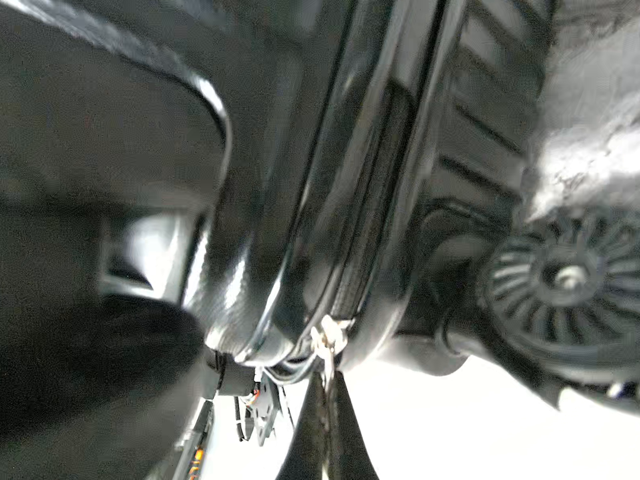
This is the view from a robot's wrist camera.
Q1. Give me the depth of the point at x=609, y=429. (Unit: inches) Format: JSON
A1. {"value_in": 3.6}

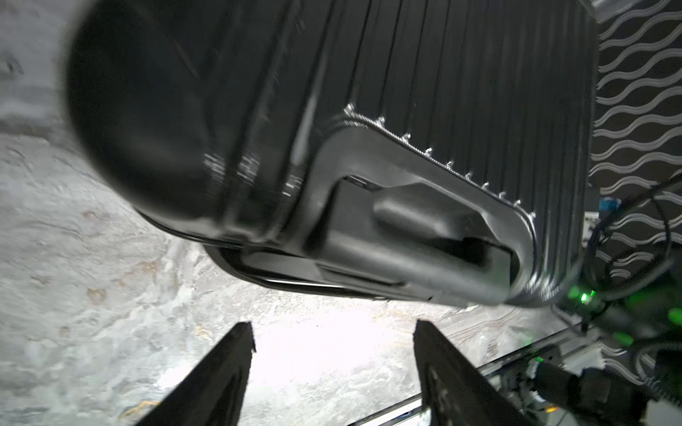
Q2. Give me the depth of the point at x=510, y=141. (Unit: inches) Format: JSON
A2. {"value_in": 6.4}

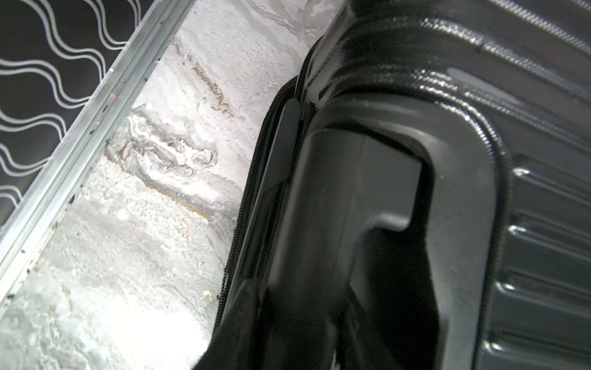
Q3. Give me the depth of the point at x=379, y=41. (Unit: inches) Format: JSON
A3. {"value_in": 2.7}

